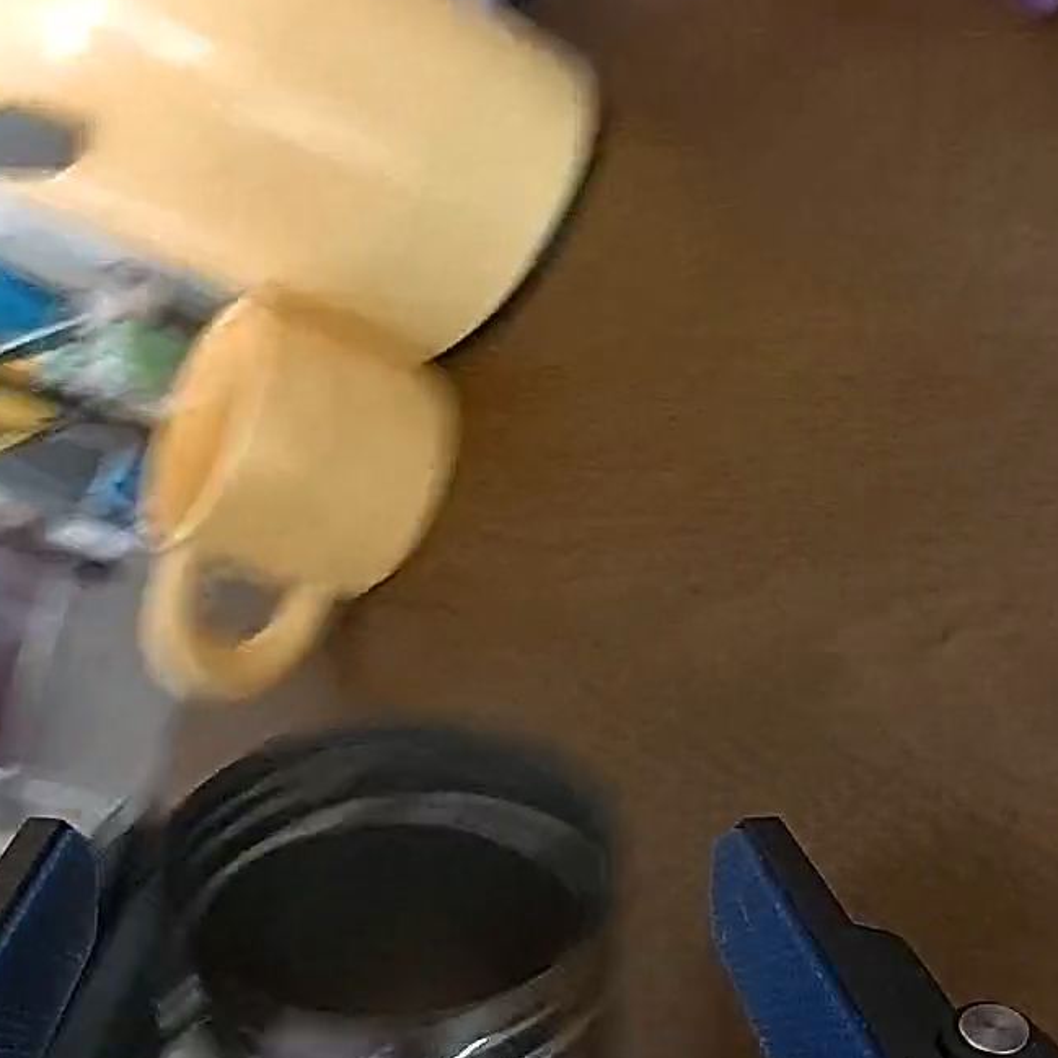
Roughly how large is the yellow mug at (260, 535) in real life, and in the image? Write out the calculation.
Real size ≈ 14.6 cm
Opposite edges: (181, 694), (363, 330)
Size in pixels = √((363 − 181)² + (694 − 330)²) = 407 px
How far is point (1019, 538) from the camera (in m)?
0.16
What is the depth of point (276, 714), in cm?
40.2
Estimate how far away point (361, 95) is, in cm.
28.9
